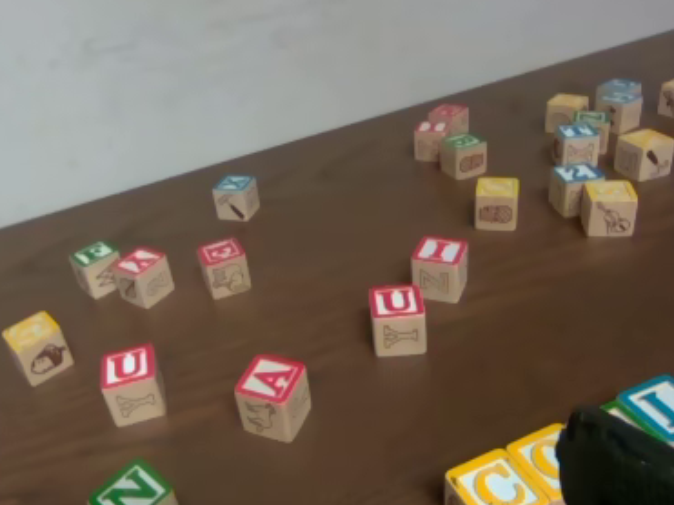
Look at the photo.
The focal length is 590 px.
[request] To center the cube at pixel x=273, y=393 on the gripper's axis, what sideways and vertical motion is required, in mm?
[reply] right by 4 and down by 130
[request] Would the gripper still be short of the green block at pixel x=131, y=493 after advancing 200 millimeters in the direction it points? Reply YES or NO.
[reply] NO
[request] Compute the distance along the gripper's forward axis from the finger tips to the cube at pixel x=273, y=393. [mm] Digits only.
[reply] 159
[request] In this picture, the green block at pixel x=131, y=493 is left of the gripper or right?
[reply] left
